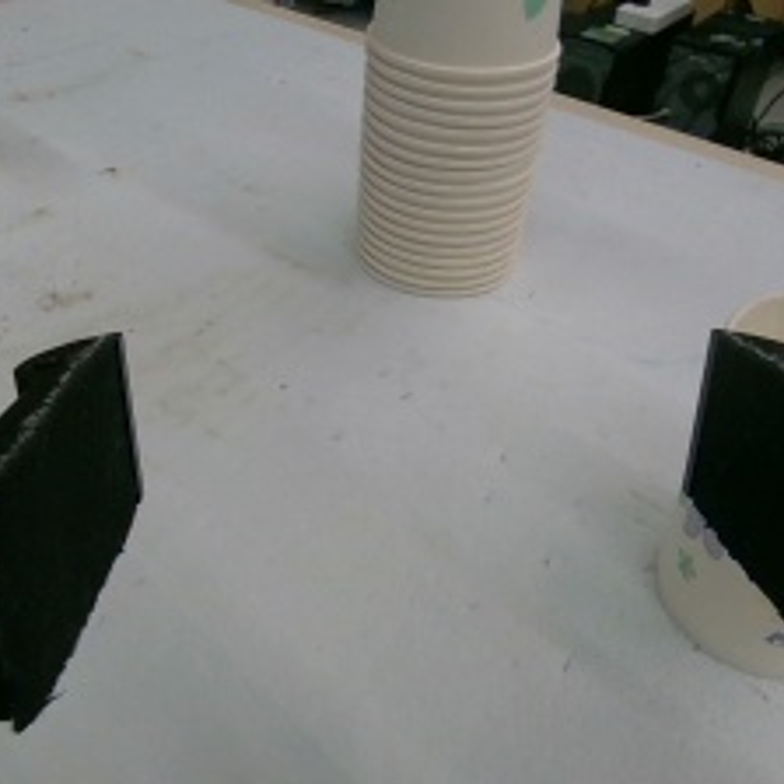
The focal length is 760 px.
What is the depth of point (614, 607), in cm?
21.4
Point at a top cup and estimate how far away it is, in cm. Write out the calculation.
Pixel: (474, 40)
Opposite edges: (369, 35), (554, 35)
Size in the image = 554 − 369 = 185 px
Real size ≈ 6.5 cm
Depth = focal length × real size ÷ size in the image = 760 × 6.5 ÷ 185 = 26.7 cm
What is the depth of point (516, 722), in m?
0.189
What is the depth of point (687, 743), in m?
0.187
